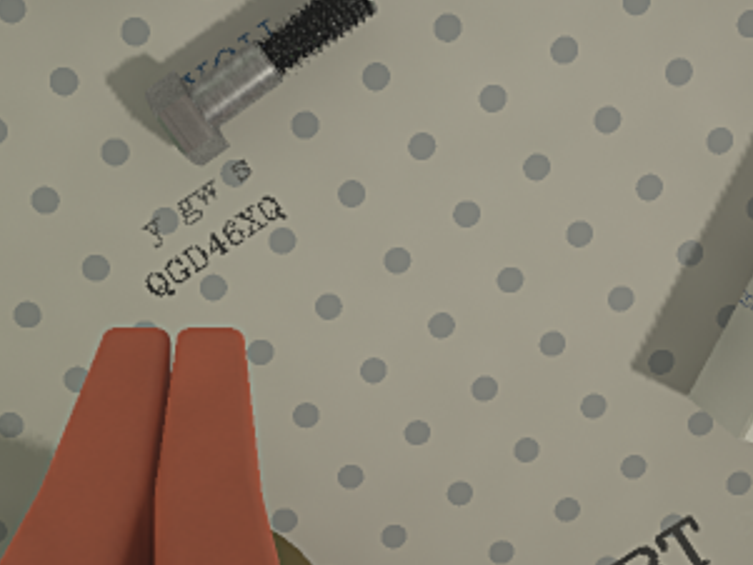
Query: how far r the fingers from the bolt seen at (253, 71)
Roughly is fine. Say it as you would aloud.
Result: ten centimetres
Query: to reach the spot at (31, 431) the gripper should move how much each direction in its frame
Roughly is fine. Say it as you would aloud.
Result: five centimetres left, seven centimetres down, nine centimetres forward
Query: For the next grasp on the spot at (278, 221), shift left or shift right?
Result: right
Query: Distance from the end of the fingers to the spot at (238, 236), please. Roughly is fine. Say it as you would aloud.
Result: eleven centimetres
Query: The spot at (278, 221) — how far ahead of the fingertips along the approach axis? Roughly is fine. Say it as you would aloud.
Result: eleven centimetres
